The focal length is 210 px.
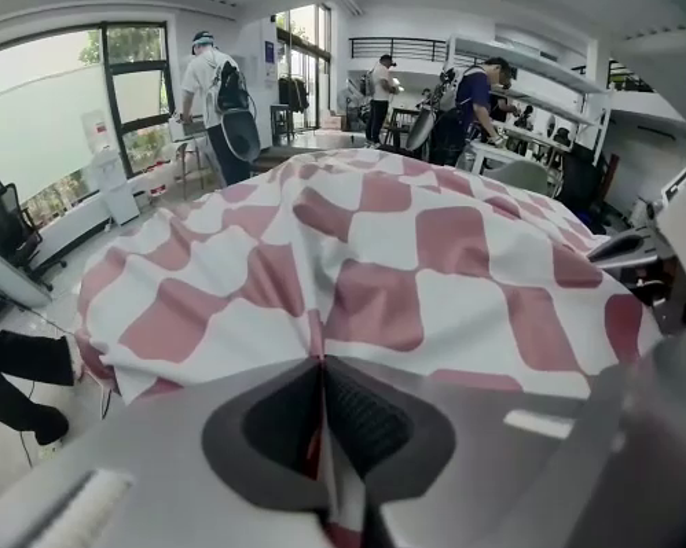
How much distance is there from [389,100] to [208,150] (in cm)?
294.5

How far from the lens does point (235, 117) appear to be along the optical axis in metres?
1.27

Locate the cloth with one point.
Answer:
(437, 268)

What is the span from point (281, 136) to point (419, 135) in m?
3.56

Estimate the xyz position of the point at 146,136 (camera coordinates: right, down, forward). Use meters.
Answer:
(-2.726, -1.902, 1.766)

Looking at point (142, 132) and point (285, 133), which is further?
point (285, 133)

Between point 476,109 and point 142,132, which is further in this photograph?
point 142,132

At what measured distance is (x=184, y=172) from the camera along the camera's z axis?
6.146 ft

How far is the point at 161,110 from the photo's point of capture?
178.3 centimetres

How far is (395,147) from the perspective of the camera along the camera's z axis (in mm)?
2288

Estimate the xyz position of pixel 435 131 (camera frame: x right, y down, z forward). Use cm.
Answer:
(84.1, -123.3, 152.0)

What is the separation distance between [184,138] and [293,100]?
3.24m

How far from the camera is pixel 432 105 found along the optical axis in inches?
54.08

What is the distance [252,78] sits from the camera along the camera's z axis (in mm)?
2511

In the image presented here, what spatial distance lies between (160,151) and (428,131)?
355.0cm

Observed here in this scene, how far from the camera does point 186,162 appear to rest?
1963 millimetres

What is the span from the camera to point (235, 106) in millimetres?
1225
